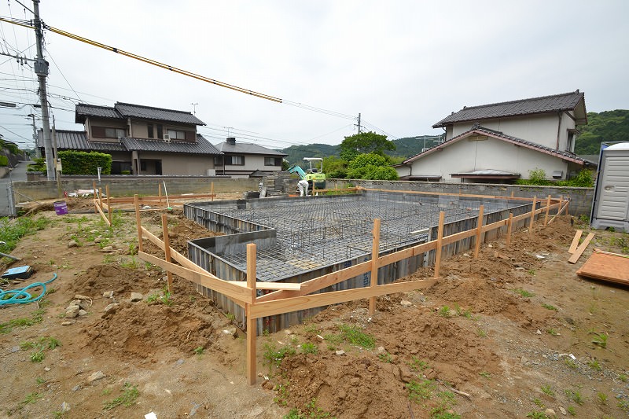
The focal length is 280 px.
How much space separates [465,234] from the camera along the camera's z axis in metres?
5.58

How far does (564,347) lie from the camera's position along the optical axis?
322cm

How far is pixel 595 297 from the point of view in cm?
458

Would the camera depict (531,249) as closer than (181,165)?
Yes

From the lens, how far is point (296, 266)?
4.87 meters

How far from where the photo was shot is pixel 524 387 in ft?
8.47

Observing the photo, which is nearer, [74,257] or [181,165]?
[74,257]

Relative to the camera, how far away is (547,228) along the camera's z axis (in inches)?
329

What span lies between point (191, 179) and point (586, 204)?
63.2 feet

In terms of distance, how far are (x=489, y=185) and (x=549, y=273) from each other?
8.45 m

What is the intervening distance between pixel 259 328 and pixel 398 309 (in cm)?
195

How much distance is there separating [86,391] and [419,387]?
9.69 feet

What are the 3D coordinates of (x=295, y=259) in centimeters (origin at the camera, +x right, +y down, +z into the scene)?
(-36, 94, 525)

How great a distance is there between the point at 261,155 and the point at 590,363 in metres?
28.5

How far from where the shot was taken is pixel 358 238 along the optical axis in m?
6.58

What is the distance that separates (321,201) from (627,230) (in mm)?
10522

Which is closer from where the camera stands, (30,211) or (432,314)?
(432,314)

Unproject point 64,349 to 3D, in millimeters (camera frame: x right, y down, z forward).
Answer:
(-2726, 1523, 3014)

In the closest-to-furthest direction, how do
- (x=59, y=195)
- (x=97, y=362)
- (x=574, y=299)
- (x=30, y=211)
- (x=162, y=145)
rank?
(x=97, y=362)
(x=574, y=299)
(x=30, y=211)
(x=59, y=195)
(x=162, y=145)

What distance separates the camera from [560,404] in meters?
2.40

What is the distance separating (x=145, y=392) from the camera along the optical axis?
2.44 meters

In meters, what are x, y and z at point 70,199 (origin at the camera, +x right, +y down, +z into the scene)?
(-10.81, -0.45, 12.26)

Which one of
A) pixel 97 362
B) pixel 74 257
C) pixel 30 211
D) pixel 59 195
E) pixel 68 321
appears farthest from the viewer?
pixel 59 195
